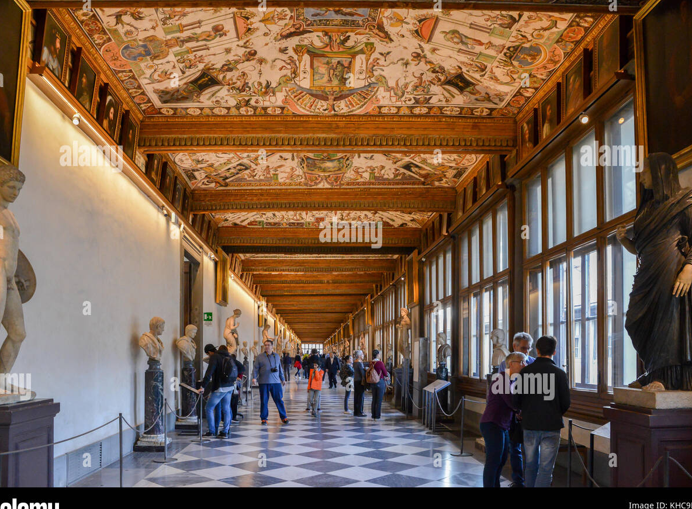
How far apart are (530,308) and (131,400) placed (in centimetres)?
644

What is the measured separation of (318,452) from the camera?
10050mm

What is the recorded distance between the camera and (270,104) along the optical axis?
32.4 feet

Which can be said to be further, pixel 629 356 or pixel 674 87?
pixel 629 356

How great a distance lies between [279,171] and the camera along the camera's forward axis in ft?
45.0

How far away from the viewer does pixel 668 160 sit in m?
5.13

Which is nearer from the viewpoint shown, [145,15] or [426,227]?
[145,15]

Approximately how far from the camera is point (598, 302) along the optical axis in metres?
7.70

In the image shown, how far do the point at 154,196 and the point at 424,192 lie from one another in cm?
611

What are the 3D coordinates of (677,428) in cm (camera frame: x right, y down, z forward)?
(234, 123, 467)

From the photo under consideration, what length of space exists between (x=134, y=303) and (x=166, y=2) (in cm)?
581

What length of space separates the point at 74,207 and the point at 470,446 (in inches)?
280

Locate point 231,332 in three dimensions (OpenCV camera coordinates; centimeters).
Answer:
(-298, 204, 1729)

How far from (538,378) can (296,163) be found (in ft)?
28.6

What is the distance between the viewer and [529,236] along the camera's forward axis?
34.7ft

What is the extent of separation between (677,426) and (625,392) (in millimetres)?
528

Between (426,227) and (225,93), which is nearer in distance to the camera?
(225,93)

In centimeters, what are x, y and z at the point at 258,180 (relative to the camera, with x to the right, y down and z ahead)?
(-189, -159, 1440)

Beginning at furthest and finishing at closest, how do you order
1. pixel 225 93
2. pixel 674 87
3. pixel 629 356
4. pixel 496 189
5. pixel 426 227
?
pixel 426 227 → pixel 496 189 → pixel 225 93 → pixel 629 356 → pixel 674 87

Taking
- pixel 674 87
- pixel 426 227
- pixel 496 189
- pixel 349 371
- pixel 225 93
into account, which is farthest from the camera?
pixel 349 371

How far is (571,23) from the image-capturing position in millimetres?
7390

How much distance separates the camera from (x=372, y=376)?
581 inches
